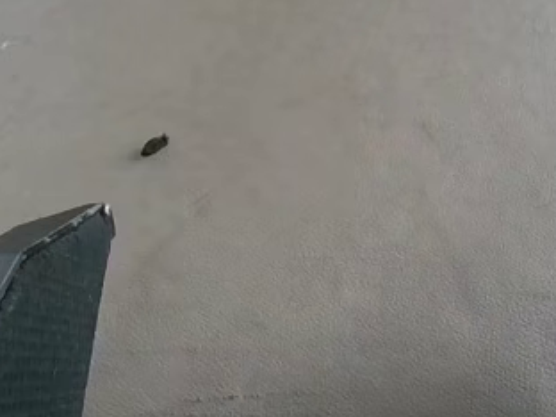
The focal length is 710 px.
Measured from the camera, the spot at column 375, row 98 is 153 mm away.
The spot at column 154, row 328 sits 120 mm from the camera.
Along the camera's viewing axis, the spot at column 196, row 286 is 125 mm out.
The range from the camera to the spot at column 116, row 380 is 114 mm.
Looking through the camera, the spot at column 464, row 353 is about 111 mm away.
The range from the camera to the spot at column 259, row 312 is 120 mm.
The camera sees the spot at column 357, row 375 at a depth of 111 mm.
